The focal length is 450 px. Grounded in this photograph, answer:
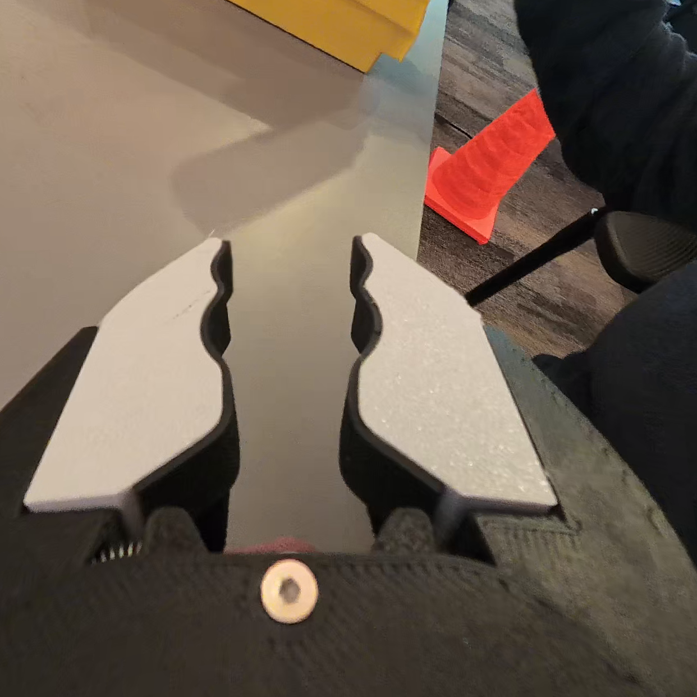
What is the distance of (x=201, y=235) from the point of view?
23.9 cm

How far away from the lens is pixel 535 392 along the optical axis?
0.084 m

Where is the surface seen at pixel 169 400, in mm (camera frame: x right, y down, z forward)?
(-31, 8, 75)

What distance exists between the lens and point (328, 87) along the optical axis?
0.340m

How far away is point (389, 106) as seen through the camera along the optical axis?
368 mm

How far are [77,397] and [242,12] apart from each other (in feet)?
1.261

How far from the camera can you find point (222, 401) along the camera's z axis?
7.6 centimetres

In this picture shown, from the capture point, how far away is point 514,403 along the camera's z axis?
3.22 inches

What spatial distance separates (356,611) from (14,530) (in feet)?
0.144

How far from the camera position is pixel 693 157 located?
36.7 centimetres

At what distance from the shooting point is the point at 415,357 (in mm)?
88

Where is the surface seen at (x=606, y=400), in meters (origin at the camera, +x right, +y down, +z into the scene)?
(0.138, 0.024, 0.277)

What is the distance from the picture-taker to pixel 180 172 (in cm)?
24.6

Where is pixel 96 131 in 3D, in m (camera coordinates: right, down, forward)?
(-0.146, -0.126, 0.228)
